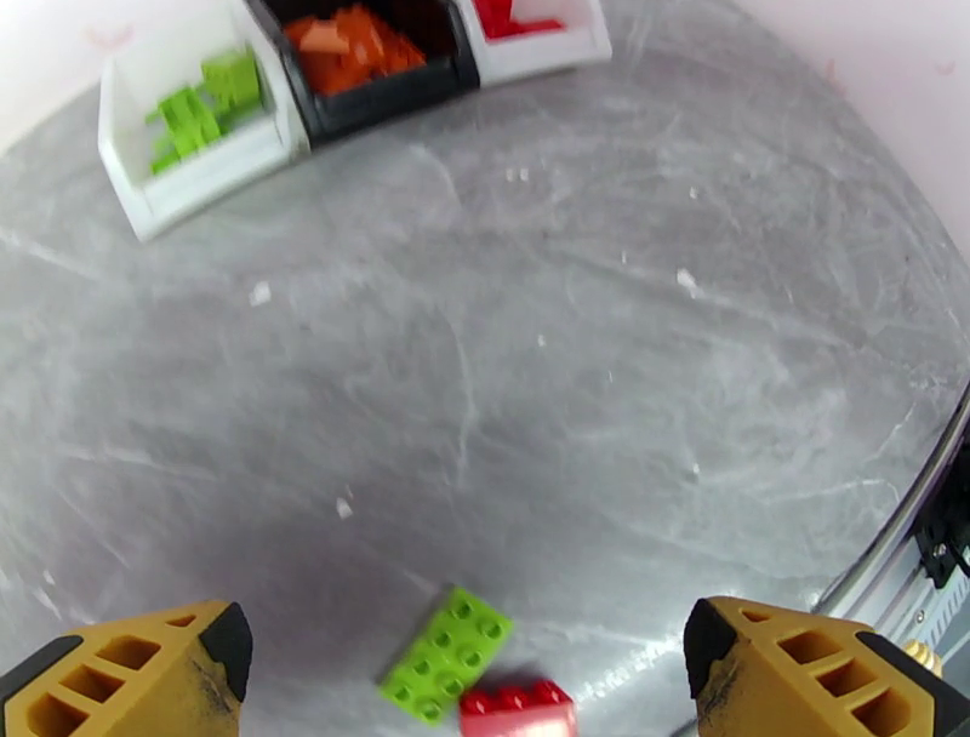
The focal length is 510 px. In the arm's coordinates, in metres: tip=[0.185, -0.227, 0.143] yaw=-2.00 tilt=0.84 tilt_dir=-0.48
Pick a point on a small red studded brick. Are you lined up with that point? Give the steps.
Small red studded brick: at (517, 712)
Where the gripper would land, going straight down: (458, 596)
Error right in the picture: about 0.023 m
Error up in the picture: about -0.051 m
Picture right, in the arm's axes = (cos(yaw), sin(yaw)) = (cos(-2.00), sin(-2.00)) = (-0.416, -0.909)
Picture up, in the arm's axes = (-sin(yaw), cos(yaw)) = (0.909, -0.416)
Move = error right * picture right + error up * picture up = 0.023 * (-0.416, -0.909) + (-0.051) * (0.909, -0.416) = (-0.056, 0.000) m
New position = tip + move = (0.185, -0.227) + (-0.056, 0.000) = (0.129, -0.227) m
Length of the move = sqrt((-0.056)^2 + 0.000^2) = 0.056 m
Lined up (within 0.02 m)? 0.056 >= 0.02, so no
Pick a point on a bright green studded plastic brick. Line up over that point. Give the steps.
Bright green studded plastic brick: at (446, 652)
Where the gripper would land, going straight down: (458, 596)
Error right in the picture: about -0.005 m
Error up in the picture: about -0.027 m
Picture right, in the arm's axes = (cos(yaw), sin(yaw)) = (cos(-2.00), sin(-2.00)) = (-0.416, -0.909)
Picture up, in the arm's axes = (-sin(yaw), cos(yaw)) = (0.909, -0.416)
Move = error right * picture right + error up * picture up = -0.005 * (-0.416, -0.909) + (-0.027) * (0.909, -0.416) = (-0.022, 0.016) m
New position = tip + move = (0.185, -0.227) + (-0.022, 0.016) = (0.163, -0.211) m
Length of the move = sqrt((-0.022)^2 + 0.016^2) = 0.027 m
Lined up to begin with (within 0.02 m)? 0.027 >= 0.02, so no
